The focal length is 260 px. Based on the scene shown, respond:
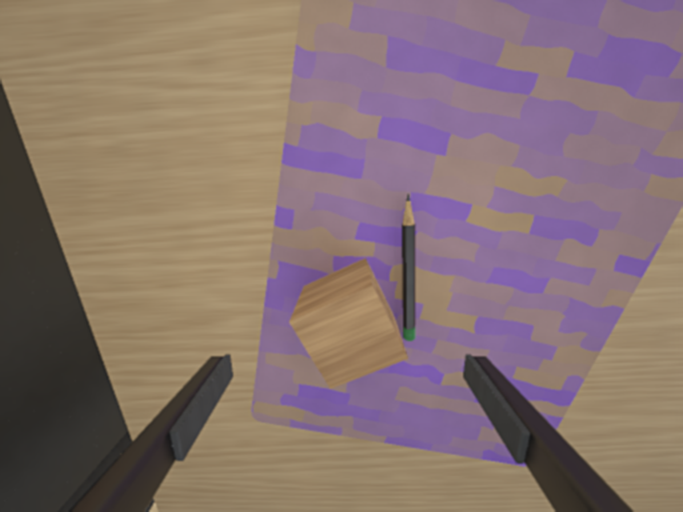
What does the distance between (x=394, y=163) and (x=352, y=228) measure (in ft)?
0.161

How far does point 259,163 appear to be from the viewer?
6.58 inches

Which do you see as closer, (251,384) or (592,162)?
(592,162)

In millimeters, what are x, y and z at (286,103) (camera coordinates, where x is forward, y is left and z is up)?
(157, 33, 92)

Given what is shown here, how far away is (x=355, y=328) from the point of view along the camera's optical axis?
0.466 ft

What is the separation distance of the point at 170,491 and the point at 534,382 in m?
0.352

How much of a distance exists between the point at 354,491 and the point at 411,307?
0.673ft

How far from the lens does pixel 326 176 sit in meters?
0.168

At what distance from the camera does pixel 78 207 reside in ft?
0.583

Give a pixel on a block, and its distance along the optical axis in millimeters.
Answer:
(347, 324), 142 millimeters

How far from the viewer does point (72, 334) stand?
436 millimetres

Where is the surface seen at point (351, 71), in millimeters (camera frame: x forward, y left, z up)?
(151, -6, 107)

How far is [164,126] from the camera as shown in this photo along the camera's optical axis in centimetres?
16.2

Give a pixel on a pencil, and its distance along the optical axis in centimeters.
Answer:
(408, 272), 17.6 centimeters

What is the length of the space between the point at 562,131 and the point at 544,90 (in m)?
0.027

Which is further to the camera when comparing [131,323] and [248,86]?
[131,323]

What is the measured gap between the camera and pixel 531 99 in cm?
15.3

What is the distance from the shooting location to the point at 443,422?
0.730 feet
